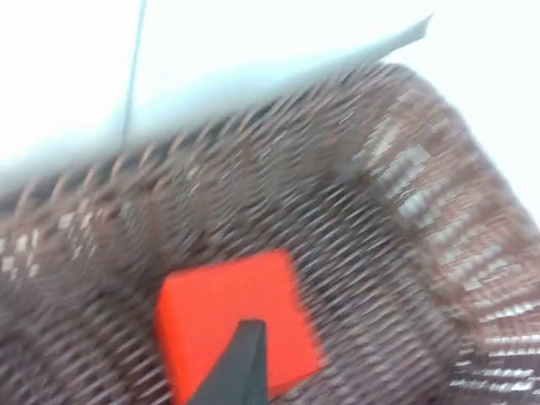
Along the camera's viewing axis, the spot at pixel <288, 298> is 20 centimeters out.
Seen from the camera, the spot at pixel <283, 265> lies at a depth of 21 centimeters.
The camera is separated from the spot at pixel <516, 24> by 45 centimeters.
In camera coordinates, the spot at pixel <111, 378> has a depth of 22 centimeters.
